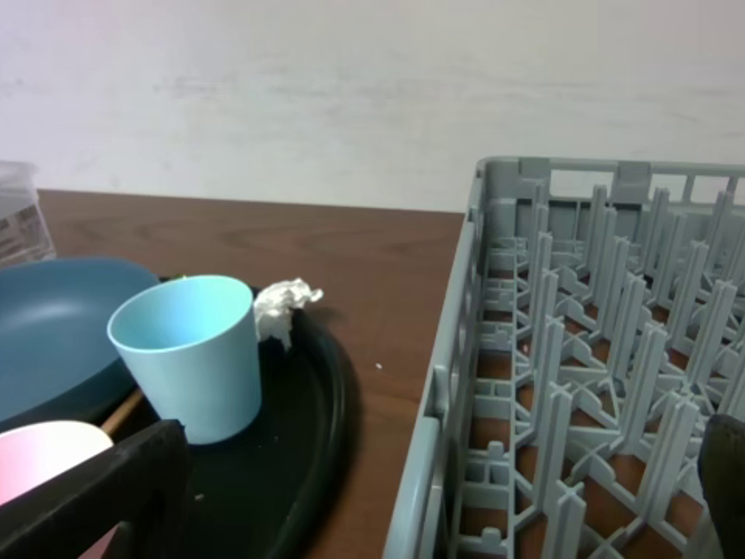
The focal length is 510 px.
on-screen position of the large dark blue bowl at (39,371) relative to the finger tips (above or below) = above
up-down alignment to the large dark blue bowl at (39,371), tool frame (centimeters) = 14.3 down
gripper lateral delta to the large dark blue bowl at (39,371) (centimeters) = 29.7 left
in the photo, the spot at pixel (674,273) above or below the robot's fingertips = above
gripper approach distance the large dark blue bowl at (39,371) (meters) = 0.228
